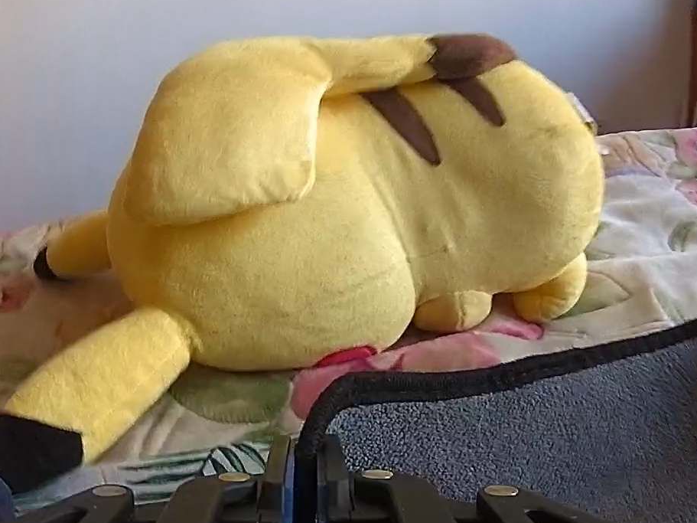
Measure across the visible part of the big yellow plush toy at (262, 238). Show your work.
Actual span ≈ 22.0 cm
Endpoints: (202, 52), (304, 367)
Span in pixels = √((304 − 202)² + (367 − 52)²) = 331 px
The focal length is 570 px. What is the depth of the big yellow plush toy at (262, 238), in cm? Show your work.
Distance = focal length × actual span / span in pixels = 570 × 22.0 / 331 = 37.9 cm
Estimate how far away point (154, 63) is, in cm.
121.5
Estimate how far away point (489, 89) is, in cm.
37.7
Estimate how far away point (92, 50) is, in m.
1.170
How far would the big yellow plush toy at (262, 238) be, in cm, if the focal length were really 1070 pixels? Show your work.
Distance = focal length × actual span / span in pixels = 1070 × 22.0 / 331 = 71.1 cm
